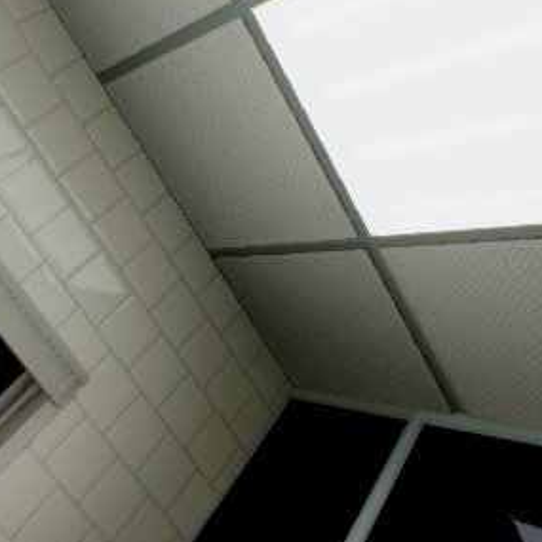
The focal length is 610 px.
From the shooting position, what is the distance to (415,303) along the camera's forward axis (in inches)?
96.9

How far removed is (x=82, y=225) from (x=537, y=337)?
71.9 inches

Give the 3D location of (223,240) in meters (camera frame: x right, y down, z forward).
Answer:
(-0.24, -0.16, 2.92)

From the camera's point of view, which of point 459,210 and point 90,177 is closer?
point 459,210

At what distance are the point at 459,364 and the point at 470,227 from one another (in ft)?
2.36

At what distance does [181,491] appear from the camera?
117 inches

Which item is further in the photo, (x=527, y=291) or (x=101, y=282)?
(x=101, y=282)

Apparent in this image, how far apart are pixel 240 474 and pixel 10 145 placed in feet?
6.35

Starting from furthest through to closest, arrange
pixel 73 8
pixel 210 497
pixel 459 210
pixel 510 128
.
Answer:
1. pixel 210 497
2. pixel 73 8
3. pixel 459 210
4. pixel 510 128

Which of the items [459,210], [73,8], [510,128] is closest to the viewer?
[510,128]

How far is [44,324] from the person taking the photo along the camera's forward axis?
2.41m

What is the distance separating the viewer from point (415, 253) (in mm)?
2282

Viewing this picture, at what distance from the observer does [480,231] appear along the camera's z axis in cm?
207

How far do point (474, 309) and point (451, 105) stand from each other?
0.83m

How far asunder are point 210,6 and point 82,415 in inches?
68.4

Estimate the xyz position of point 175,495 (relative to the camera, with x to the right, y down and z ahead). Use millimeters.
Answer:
(-451, 1013, 2948)

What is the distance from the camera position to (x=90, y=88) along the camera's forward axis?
263cm

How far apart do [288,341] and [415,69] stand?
1.74 metres

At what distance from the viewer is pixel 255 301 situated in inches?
123

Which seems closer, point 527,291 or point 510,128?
point 510,128

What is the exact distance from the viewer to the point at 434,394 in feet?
9.16

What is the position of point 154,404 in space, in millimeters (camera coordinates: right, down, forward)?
(-543, 593, 2868)

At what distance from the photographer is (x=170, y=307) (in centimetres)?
293
